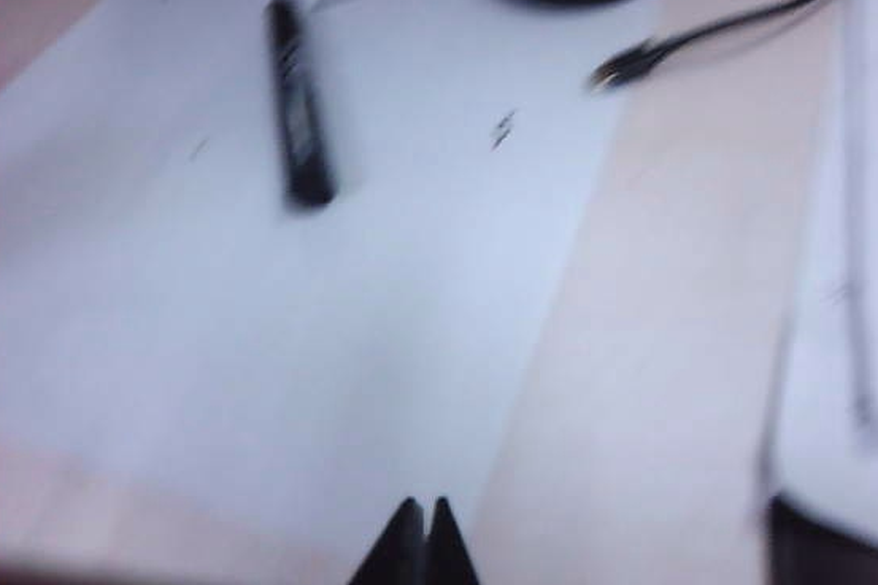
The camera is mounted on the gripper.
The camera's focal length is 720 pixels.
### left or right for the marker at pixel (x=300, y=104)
left

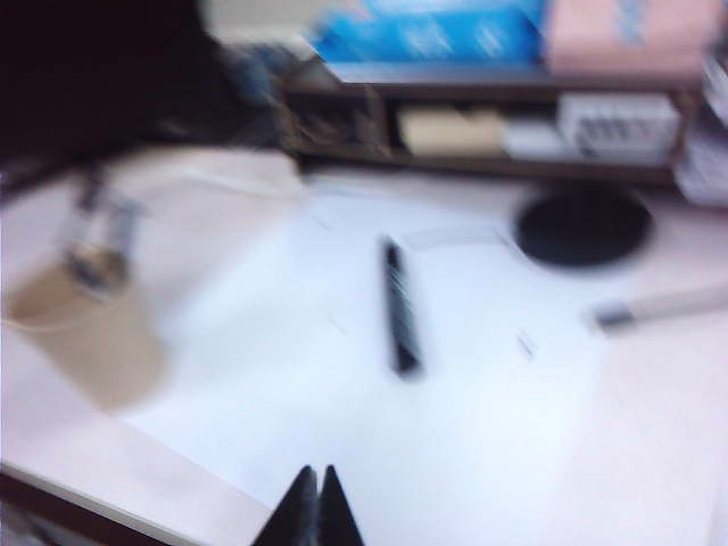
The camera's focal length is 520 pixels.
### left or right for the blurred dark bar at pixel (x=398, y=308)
right

